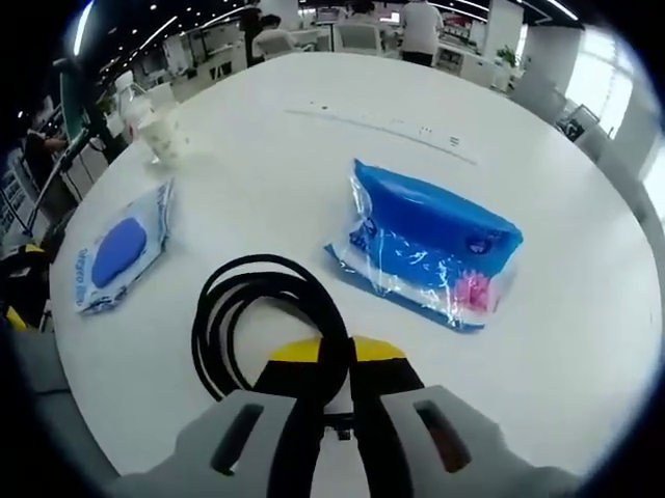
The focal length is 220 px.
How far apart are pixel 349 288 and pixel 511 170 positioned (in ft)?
0.93

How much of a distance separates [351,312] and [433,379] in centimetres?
7.2

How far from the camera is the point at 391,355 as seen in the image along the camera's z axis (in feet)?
0.28

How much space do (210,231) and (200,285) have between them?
5.3cm

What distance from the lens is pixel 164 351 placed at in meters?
0.12

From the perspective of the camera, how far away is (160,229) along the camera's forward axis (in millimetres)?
162

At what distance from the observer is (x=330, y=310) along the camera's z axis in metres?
0.13

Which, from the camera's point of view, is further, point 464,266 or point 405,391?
point 464,266

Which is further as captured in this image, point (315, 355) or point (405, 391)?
point (315, 355)

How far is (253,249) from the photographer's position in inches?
6.52

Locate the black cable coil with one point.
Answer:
(265, 316)

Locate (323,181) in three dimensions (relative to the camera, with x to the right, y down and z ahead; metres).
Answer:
(-0.012, -0.062, 0.203)

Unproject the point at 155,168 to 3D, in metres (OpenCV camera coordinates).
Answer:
(-0.291, -0.125, 0.249)

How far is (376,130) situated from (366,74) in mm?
325

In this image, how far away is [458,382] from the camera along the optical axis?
0.11m

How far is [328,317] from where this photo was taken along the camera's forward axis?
4.87 inches

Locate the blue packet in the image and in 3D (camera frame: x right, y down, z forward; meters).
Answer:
(431, 254), at (0.070, 0.006, 0.150)

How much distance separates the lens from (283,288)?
14.0 centimetres
